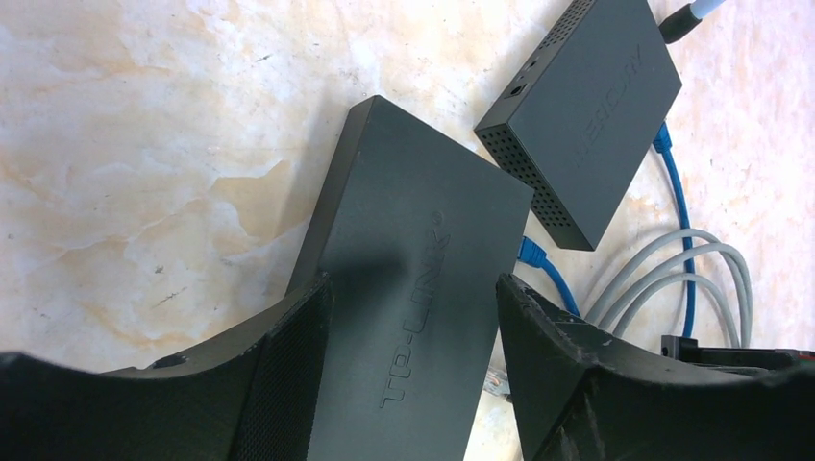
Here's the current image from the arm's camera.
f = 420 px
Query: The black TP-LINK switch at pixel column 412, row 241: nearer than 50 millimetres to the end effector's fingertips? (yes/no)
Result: Yes.
